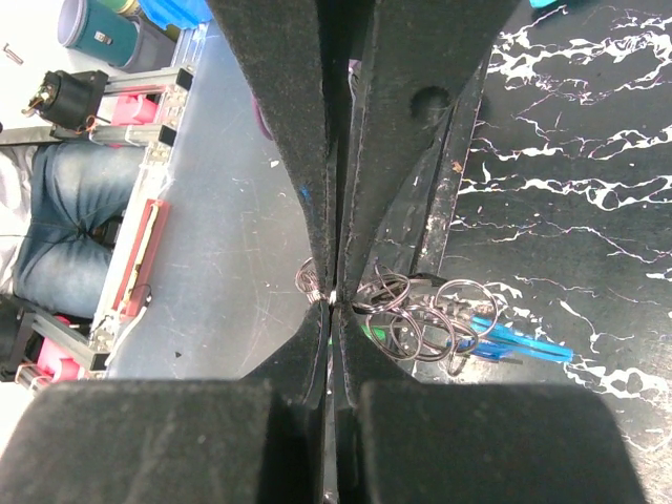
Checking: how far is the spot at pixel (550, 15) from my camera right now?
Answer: 16.6 inches or so.
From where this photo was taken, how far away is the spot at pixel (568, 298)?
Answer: Estimated at 14.3 inches.
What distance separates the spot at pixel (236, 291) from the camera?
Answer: The camera is 23.0 inches from the spot at pixel (236, 291).
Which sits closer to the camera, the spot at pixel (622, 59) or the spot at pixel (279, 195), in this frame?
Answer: The spot at pixel (622, 59) is closer.
